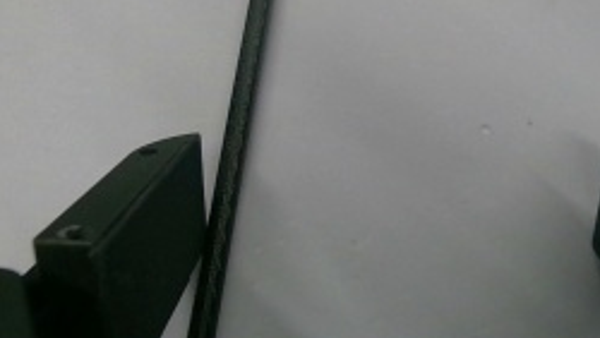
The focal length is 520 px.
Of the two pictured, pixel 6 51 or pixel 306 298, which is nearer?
pixel 306 298

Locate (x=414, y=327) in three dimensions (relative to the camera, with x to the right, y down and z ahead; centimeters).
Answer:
(2.2, 3.1, 10.3)

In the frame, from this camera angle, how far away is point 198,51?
0.412 ft

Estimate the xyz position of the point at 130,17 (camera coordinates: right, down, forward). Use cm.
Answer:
(-4.2, -3.8, 13.0)

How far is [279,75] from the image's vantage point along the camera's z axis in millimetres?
122

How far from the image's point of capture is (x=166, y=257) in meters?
0.080

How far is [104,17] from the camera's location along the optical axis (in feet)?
0.430

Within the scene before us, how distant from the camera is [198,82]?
0.404 feet

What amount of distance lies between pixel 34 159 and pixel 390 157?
78mm

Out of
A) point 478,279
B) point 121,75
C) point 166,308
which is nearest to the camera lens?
point 166,308

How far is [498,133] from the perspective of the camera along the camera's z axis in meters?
0.112

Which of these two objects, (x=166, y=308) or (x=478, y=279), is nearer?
(x=166, y=308)

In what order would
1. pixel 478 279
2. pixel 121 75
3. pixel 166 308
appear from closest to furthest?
pixel 166 308
pixel 478 279
pixel 121 75

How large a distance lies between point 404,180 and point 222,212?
3.9 cm

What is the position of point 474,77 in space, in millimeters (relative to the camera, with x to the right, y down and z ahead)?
(41, -21, 117)

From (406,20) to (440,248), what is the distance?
0.055m

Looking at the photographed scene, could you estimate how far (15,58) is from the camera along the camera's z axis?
5.11 inches

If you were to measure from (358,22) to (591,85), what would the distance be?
5.7 centimetres

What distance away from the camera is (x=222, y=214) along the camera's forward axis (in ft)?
0.372

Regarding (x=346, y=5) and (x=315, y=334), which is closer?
(x=315, y=334)

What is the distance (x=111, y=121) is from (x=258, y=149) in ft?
0.113

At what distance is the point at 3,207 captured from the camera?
119 mm
